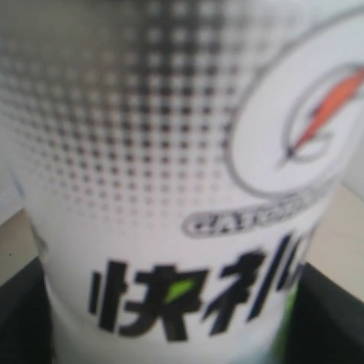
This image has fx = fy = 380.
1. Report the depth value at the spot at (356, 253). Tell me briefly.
It's roughly 30.0 cm from the lens.
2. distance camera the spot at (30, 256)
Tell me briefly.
About 17.7 cm.
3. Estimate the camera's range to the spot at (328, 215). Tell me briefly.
33.5 cm from the camera.
